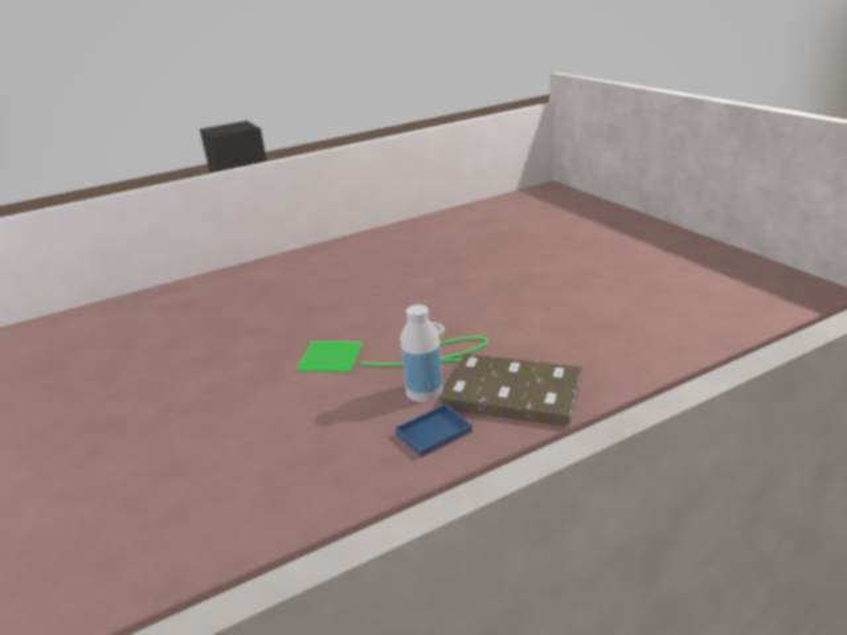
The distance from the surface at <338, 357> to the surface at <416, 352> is 21 cm.
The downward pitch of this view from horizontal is 29°.
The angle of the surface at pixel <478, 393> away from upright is 90°.
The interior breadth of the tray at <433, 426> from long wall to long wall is 6 cm.
